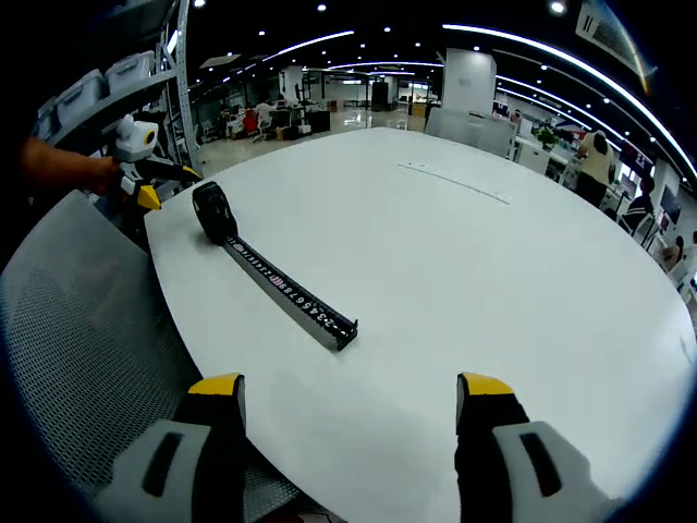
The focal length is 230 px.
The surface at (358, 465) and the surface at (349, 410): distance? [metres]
0.05 metres
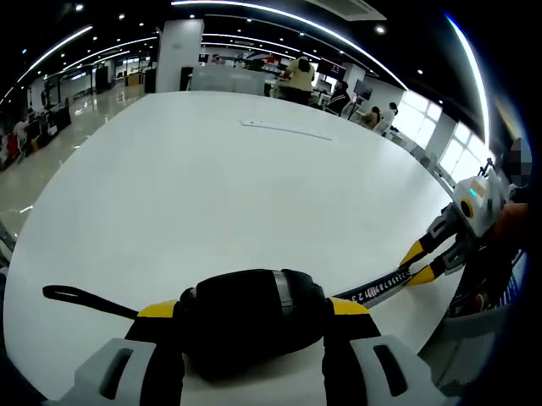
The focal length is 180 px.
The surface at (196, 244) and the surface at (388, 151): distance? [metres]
0.82 metres
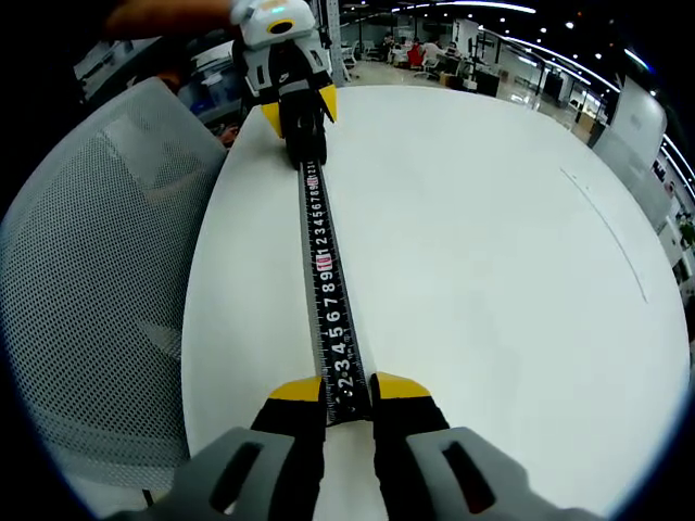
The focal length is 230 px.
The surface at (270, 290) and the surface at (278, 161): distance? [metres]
0.19 metres
